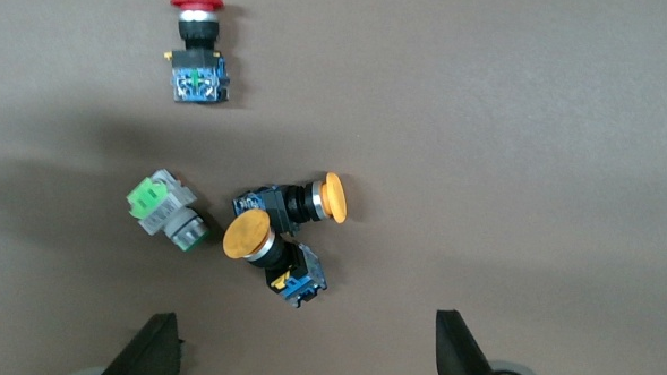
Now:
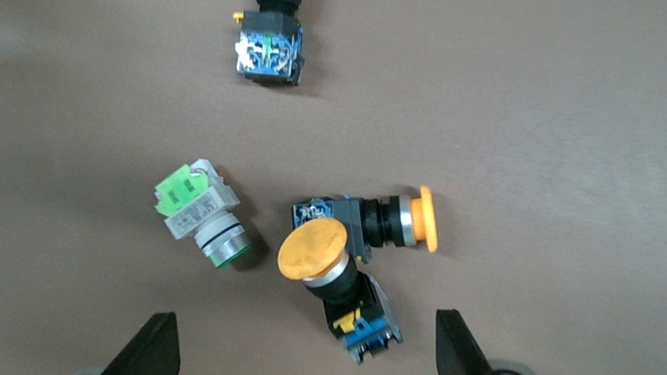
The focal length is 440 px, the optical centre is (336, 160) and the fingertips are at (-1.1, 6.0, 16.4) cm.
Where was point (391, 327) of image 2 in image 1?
[315, 281]
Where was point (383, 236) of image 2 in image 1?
[302, 215]
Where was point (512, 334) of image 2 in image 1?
[412, 273]
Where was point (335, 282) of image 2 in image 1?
[267, 255]
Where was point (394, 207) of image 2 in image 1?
[308, 193]
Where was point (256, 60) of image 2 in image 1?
[188, 90]
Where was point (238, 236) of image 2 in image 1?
[197, 226]
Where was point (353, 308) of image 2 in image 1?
[284, 270]
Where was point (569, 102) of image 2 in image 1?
[440, 91]
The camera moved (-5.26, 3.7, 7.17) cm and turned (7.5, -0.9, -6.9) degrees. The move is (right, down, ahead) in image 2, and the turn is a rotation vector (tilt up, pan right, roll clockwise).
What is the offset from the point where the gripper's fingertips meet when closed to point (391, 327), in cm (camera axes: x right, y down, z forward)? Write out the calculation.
Same point in image 1: (315, 281)
Lens distortion: small
Without the rotation = (315, 281) rotated by (-7.5, 0.9, 6.9) degrees = (303, 342)
Parallax in x = 303 − 391 = -88 px
Pixels from centre = 303 − 336 = -33 px
Depth = (focal length × move right − pixels from centre × move ahead) ÷ parallax = (440 × (-5.26) − (-33) × 7.17) ÷ (-88) = (-2314.4 − (-236.61)) ÷ (-88) = -2077.79 ÷ (-88) = 23.6 cm
Right of the camera = (x − centre x) × depth ÷ focal length = (391 − 336) × 23.6 ÷ 440 = 3.0 cm
Down from the camera = (y − centre y) × depth ÷ focal length = (327 − 160) × 23.6 ÷ 440 = 9.0 cm
Offset = (right, down, depth) − fingertips = (3.0, 9.0, 23.6) − (-1.1, 6.0, 16.4) = (4.1, 3.0, 7.2) cm
Would the fingertips close on that exact spot? no
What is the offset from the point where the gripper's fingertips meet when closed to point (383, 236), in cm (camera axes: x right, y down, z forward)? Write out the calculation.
Same point in image 1: (302, 215)
Lens distortion: small
Without the rotation = (302, 215) rotated by (-7.5, 0.9, 6.9) degrees = (298, 270)
Parallax in x = 298 − 383 = -85 px
Pixels from centre = 298 − 336 = -38 px
Depth = (focal length × move right − pixels from centre × move ahead) ÷ parallax = (440 × (-5.26) − (-38) × 7.17) ÷ (-85) = (-2314.4 − (-272.46)) ÷ (-85) = -2041.94 ÷ (-85) = 24.0 cm
Right of the camera = (x − centre x) × depth ÷ focal length = (383 − 336) × 24.0 ÷ 440 = 2.6 cm
Down from the camera = (y − centre y) × depth ÷ focal length = (236 − 160) × 24.0 ÷ 440 = 4.1 cm
Offset = (right, down, depth) − fingertips = (2.6, 4.1, 24.0) − (-1.1, 6.0, 16.4) = (3.7, -1.9, 7.6) cm
Would the fingertips close on that exact spot? no
